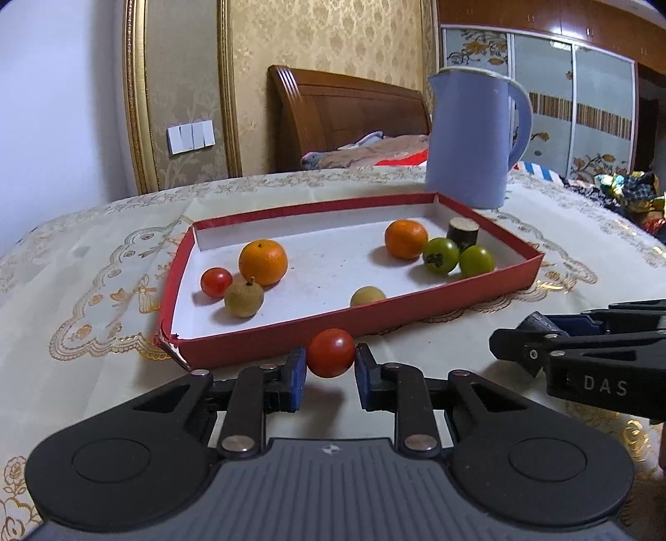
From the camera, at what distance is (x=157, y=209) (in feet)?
1.614

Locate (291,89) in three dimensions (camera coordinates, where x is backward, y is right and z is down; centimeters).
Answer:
(-111.6, -15.9, -77.6)

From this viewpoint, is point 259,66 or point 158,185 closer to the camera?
point 158,185

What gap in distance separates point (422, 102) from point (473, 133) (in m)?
2.339

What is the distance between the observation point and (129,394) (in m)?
0.162

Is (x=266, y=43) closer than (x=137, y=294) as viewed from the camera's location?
No

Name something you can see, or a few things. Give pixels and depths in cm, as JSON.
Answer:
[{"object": "dark cut cylinder", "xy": [463, 233], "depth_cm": 28.8}, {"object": "tall lilac jug", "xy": [475, 137], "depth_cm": 41.6}, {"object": "red tray", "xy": [267, 350], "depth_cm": 18.6}, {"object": "wooden headboard", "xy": [350, 121], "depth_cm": 147.2}, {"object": "red tomato", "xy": [331, 353], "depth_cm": 14.2}]

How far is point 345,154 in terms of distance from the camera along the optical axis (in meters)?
1.200

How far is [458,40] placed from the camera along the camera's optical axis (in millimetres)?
2582

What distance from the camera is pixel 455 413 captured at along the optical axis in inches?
3.23

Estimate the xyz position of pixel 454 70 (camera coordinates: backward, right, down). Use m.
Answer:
(-0.380, 0.195, -0.322)

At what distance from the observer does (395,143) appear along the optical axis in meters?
1.510

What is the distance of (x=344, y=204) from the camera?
36.4cm

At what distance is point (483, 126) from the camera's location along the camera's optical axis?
40.5 cm

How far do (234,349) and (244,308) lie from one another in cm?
5.0

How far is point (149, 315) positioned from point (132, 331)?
2.3 centimetres

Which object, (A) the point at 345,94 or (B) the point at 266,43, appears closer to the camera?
(B) the point at 266,43

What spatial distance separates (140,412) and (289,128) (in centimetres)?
129.2
